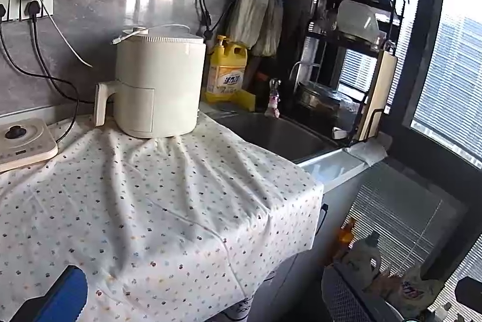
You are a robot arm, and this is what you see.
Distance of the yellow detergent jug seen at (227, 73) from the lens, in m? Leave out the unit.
0.982
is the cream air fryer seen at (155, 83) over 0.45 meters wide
No
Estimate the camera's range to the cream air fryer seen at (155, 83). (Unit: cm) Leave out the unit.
64.5
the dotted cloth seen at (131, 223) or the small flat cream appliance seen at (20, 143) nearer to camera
dotted cloth
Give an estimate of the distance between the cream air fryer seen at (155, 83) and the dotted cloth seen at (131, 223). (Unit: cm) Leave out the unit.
34.4
